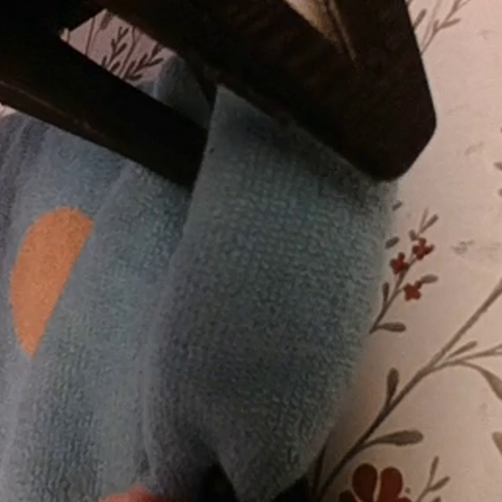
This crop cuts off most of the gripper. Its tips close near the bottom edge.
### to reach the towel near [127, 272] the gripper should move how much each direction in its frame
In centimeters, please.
2.8 centimeters to the left, 2.7 centimeters up, 3.6 centimeters forward

